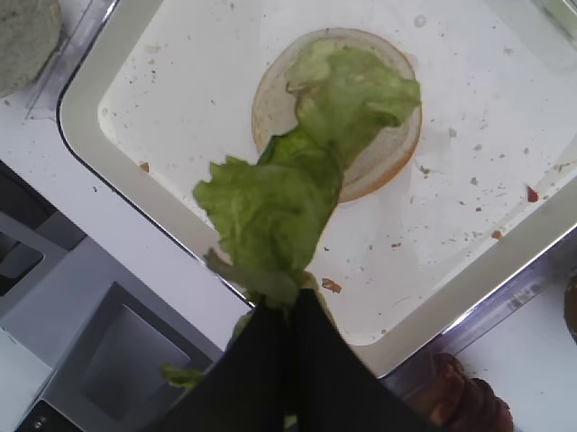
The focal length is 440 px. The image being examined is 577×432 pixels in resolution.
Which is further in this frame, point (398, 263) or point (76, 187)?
point (76, 187)

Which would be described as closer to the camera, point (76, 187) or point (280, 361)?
point (280, 361)

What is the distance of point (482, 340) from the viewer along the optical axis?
27.6 centimetres

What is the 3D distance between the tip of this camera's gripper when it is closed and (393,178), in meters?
0.16

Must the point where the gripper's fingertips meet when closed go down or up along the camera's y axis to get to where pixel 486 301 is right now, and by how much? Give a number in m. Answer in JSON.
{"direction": "down", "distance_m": 0.022}

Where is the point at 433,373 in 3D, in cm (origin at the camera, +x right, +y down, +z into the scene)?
(8.0, 9.7, 25.1)

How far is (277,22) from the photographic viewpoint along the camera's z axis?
0.797ft

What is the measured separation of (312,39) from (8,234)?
1.420 ft

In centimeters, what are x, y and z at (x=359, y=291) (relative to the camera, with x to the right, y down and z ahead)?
(4.3, 5.7, 28.1)

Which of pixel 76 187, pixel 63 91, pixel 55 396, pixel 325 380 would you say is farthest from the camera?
pixel 55 396

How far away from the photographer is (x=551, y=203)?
0.24 metres

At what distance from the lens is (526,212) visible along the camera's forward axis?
0.812ft

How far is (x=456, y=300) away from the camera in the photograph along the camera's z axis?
0.26m

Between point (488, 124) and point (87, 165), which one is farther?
point (87, 165)

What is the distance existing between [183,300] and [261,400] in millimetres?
257

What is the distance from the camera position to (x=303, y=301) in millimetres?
107

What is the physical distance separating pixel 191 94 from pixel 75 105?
0.07 metres

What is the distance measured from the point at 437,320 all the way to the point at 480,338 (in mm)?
39

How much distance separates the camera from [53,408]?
1.055ft

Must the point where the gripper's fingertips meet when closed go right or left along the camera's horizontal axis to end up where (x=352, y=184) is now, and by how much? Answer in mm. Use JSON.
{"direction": "right", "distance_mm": 35}

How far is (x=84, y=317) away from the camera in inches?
18.89

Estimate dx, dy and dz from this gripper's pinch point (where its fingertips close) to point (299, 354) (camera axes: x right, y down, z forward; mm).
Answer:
(2, -3, -31)

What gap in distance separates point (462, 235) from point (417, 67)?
0.326ft

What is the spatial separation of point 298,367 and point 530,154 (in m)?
0.20

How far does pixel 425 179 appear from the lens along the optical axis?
252 mm

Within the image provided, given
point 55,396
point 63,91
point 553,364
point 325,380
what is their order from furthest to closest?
point 55,396 > point 553,364 > point 63,91 > point 325,380

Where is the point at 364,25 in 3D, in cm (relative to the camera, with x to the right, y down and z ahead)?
(3.9, -9.4, 23.5)
